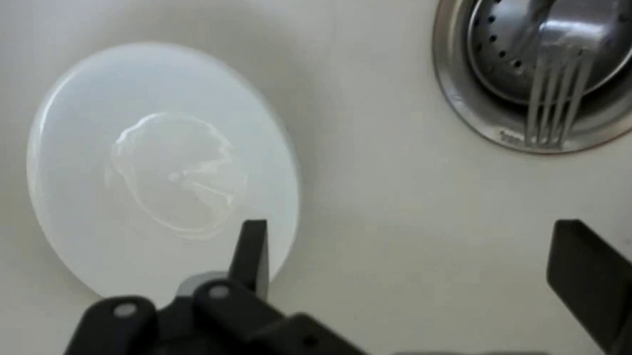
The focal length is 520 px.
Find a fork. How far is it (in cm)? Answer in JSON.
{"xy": [573, 24], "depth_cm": 24.3}
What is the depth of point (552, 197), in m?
0.265
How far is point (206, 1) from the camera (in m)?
0.261
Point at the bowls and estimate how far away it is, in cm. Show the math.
Location: (157, 168)
Edge pixels: (32, 204), (287, 137)
Size in the image = √((287 - 32)² + (204 - 137)²) = 264 px
Actual size ≈ 14.2 cm
Distance from the camera = focal length × actual size / size in the image = 520 × 14.2 / 264 = 28.0 cm
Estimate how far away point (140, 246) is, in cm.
29.0
